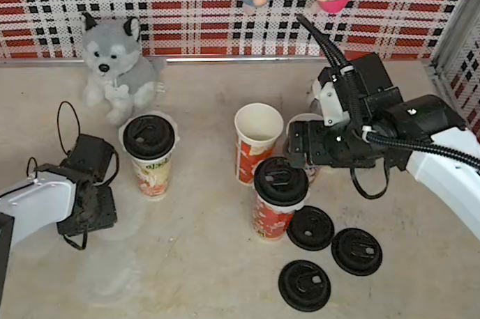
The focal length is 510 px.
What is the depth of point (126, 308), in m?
0.86
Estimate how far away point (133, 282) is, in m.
0.90
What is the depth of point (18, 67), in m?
1.27
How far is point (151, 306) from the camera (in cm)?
87.0
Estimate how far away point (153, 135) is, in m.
0.87
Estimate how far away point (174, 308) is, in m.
0.86
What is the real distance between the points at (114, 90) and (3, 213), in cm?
55.9
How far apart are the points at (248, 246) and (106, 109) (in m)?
0.42
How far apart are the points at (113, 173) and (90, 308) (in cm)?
23.4
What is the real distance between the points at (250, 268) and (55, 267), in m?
0.35
